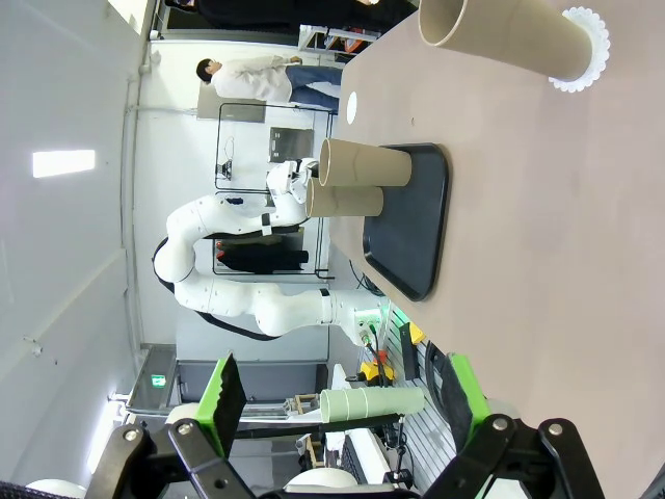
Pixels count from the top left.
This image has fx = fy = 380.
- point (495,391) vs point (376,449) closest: Point (495,391)
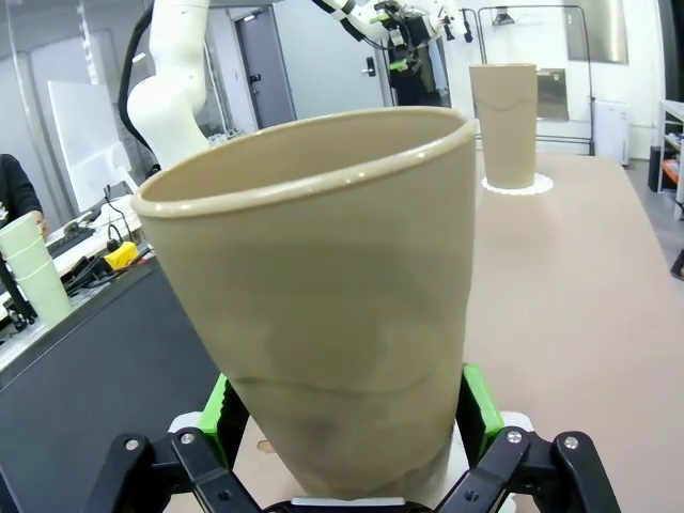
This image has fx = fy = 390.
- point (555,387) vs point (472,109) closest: Point (555,387)
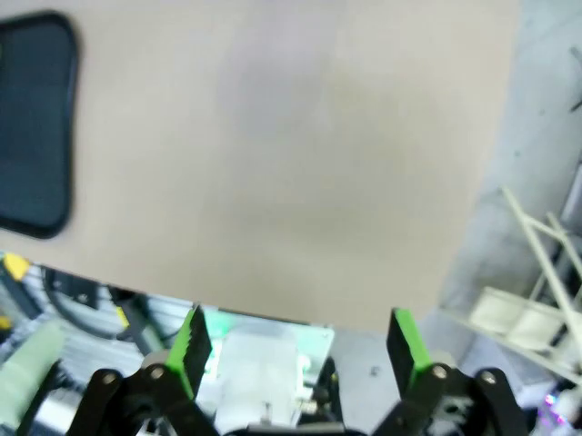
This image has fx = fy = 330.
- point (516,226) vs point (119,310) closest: Point (119,310)
